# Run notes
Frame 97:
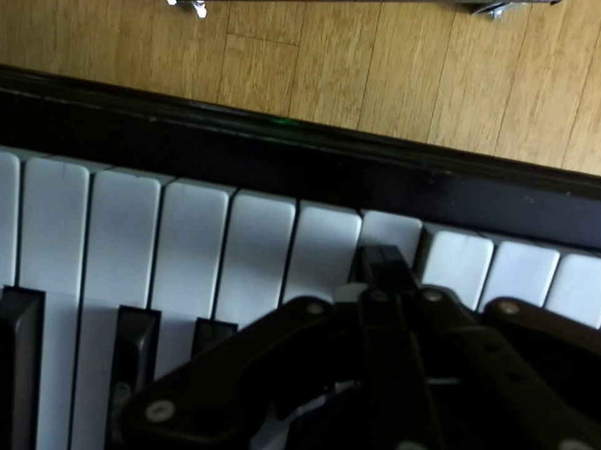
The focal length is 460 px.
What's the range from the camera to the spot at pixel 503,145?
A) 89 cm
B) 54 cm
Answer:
A)
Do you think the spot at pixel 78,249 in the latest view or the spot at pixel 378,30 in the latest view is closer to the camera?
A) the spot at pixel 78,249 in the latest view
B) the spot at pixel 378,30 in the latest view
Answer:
A)
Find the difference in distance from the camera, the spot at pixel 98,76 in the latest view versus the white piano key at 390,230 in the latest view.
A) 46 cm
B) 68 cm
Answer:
B)
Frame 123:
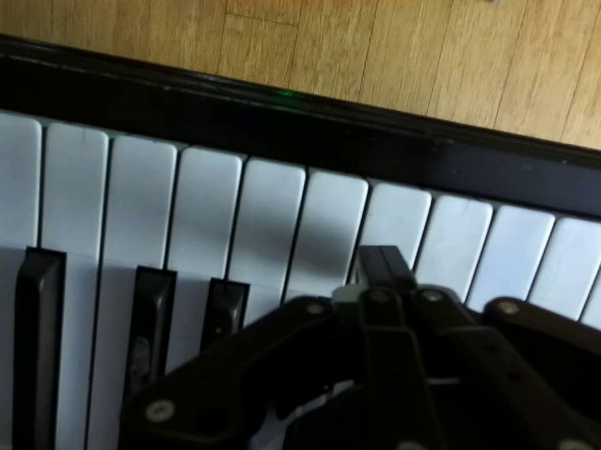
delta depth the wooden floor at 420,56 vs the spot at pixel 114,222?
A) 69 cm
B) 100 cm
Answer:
A)
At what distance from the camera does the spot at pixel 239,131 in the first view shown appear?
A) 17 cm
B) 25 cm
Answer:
A)
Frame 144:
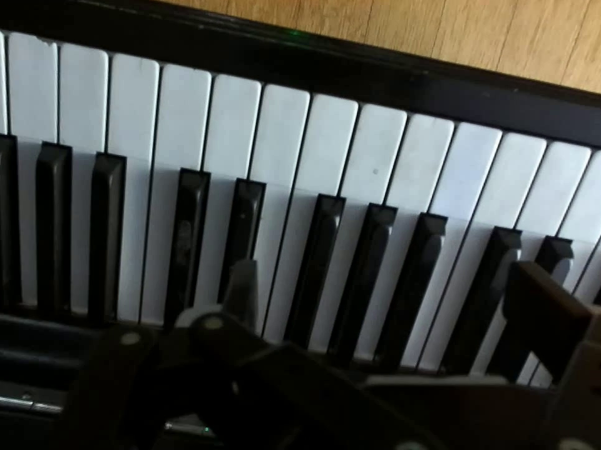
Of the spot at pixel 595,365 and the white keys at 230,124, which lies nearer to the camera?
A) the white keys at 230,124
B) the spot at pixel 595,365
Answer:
B)
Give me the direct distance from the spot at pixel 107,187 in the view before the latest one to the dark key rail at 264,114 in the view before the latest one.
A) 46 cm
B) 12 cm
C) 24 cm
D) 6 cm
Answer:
D)
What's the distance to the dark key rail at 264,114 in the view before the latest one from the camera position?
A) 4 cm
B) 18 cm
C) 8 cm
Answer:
B)
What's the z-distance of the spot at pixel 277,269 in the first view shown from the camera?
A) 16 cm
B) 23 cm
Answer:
A)
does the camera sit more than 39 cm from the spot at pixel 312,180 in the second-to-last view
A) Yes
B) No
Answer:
B)
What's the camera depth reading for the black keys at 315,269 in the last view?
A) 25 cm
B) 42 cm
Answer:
A)
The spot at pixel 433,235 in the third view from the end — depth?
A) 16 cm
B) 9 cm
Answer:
A)
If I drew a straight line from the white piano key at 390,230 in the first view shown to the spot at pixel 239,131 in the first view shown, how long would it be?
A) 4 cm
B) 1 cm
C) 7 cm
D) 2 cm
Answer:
C)
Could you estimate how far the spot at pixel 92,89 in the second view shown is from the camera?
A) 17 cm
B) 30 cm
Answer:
A)
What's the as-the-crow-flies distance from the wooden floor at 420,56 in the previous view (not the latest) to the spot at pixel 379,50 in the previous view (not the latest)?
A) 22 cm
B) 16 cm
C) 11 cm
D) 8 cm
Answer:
D)
